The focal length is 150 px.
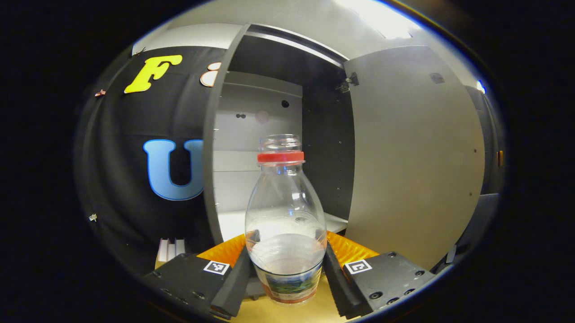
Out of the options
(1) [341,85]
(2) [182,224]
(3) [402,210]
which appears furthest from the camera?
(2) [182,224]

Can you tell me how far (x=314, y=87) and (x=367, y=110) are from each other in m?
0.293

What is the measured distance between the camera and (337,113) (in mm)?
408

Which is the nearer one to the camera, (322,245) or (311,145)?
(322,245)

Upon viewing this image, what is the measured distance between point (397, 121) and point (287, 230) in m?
0.330

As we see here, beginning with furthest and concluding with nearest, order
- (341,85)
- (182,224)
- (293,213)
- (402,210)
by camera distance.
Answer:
(182,224) → (341,85) → (402,210) → (293,213)

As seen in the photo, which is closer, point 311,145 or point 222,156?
point 222,156

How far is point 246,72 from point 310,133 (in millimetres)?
388

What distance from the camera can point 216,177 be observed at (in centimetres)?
42.9

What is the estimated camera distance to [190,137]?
1.661ft

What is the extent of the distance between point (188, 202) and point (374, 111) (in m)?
0.753

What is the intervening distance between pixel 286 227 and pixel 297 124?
1.779 feet

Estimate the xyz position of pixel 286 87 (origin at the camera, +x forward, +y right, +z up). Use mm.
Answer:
(544, 0, 377)

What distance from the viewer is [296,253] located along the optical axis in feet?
0.249

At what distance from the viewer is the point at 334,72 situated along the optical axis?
0.387m

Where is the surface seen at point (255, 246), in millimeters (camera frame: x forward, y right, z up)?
(81, -21, -64)

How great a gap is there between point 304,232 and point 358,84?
43.0 cm

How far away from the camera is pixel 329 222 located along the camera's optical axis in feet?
1.256

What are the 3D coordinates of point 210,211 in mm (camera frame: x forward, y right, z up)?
(159, -100, -71)

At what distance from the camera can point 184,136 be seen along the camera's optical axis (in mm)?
491

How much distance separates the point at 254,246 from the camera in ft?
0.264

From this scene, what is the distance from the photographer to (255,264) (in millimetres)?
77

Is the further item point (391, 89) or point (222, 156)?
point (222, 156)
